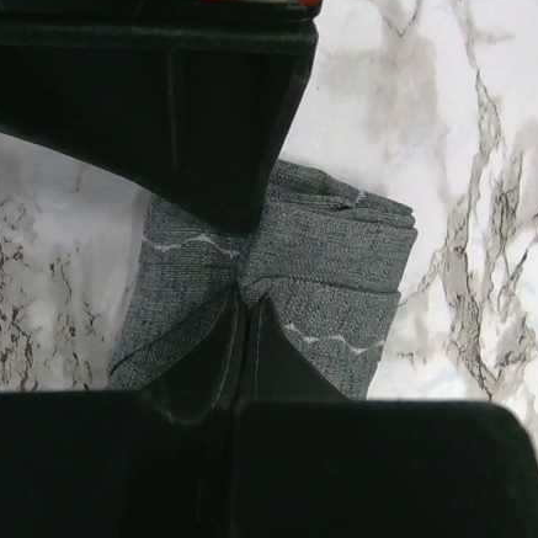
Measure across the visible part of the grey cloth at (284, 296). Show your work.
Actual span ≈ 9.1 cm
Opposite edges: (140, 259), (390, 323)
Apparent span = sqrt((390 - 140)^2 + (323 - 259)^2) = 258 px
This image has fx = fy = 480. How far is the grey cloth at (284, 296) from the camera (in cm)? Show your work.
Depth = focal length * actual span / apparent span = 480 * 9.1 / 258 = 16.9 cm
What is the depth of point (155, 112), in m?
0.100
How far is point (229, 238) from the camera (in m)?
0.150
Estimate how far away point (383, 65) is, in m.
0.189
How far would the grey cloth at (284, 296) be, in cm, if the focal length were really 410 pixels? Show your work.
Depth = focal length * actual span / apparent span = 410 * 9.1 / 258 = 14.5 cm
